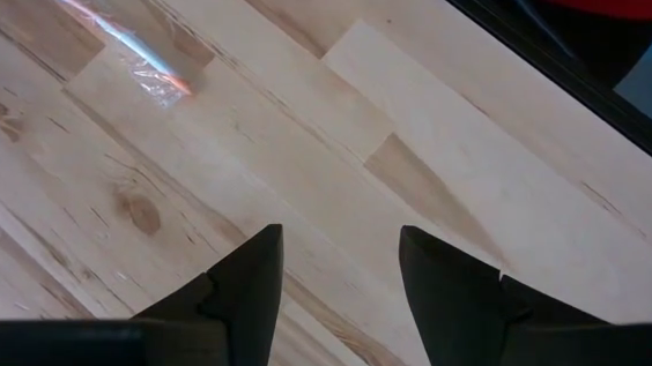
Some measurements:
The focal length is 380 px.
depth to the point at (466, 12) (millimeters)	266
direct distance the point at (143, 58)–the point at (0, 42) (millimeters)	100
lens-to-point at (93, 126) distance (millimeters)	244
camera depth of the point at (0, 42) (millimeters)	249
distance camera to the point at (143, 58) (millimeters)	252
